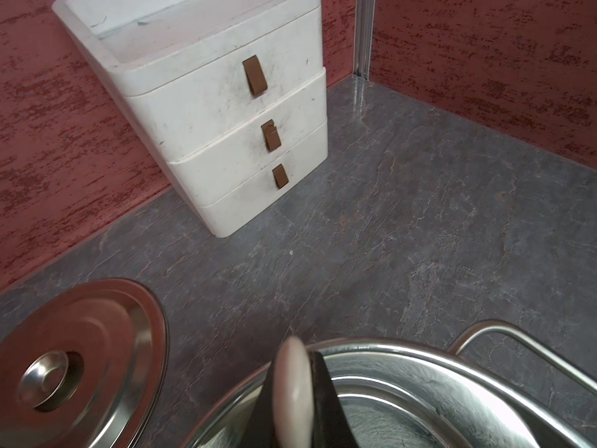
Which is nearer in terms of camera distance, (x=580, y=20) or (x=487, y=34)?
(x=580, y=20)

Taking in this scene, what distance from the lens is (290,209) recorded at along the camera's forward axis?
1.440ft

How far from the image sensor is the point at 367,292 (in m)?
0.343

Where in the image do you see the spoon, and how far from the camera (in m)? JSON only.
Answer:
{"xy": [293, 395], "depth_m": 0.071}

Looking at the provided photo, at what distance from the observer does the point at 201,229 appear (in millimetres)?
438

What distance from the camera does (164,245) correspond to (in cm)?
42.8

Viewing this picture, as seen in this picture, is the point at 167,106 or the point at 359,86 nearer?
the point at 167,106

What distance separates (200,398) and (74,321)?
8.64 inches

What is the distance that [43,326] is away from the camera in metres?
0.361

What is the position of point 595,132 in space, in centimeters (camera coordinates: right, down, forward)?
(52.0, -15.0, 43.9)

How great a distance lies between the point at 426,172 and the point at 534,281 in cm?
21.5

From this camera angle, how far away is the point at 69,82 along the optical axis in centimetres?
35.5

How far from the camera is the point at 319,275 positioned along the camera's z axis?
0.365m

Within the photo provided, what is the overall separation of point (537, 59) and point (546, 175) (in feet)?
0.656

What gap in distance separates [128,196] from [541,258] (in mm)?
691

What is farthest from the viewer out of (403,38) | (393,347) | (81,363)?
(403,38)

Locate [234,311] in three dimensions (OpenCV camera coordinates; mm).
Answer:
(-89, 113, 351)

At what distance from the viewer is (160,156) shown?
0.315 m
